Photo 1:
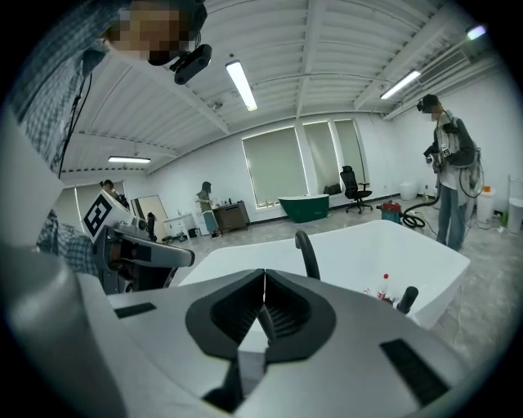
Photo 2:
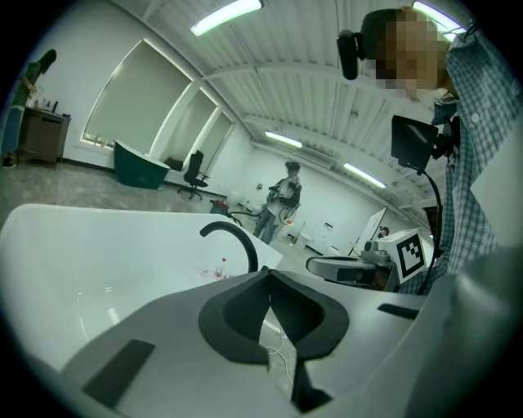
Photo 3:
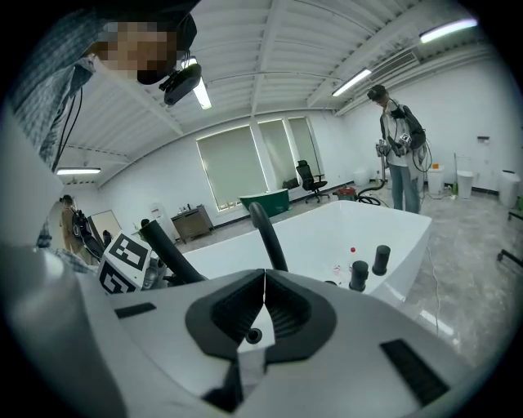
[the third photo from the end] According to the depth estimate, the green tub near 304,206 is 2.74 meters from the camera.
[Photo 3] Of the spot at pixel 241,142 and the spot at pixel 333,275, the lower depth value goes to the spot at pixel 333,275.
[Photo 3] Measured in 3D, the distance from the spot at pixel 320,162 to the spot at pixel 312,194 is 1.11 meters.
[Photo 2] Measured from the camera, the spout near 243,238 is 0.29 meters away.
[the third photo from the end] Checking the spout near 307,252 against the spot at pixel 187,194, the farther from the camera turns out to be the spot at pixel 187,194.
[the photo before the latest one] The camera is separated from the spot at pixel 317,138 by 2.60 meters.
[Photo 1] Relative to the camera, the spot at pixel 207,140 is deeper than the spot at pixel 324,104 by 0.62 meters.
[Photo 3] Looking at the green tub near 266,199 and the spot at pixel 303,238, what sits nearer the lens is the spot at pixel 303,238.
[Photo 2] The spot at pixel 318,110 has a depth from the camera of 1.92 meters.
